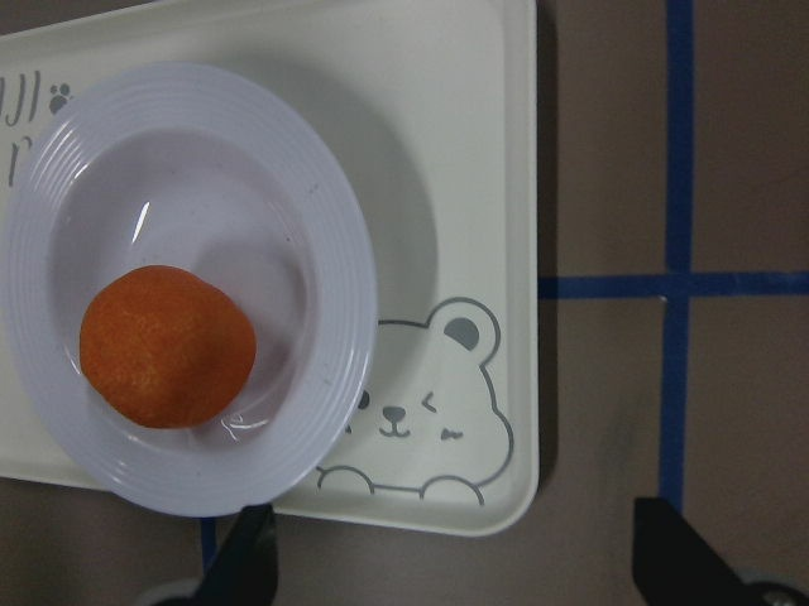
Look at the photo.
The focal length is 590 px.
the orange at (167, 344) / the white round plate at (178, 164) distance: 0.097 m.
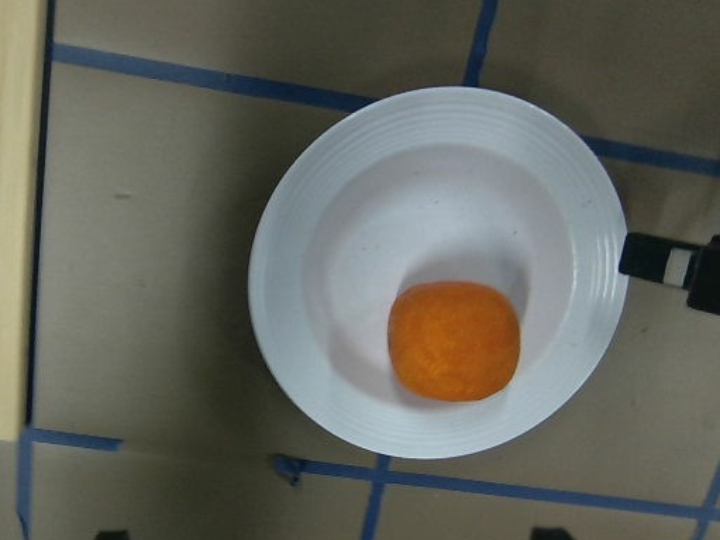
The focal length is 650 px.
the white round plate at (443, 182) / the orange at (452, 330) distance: 0.088 m.
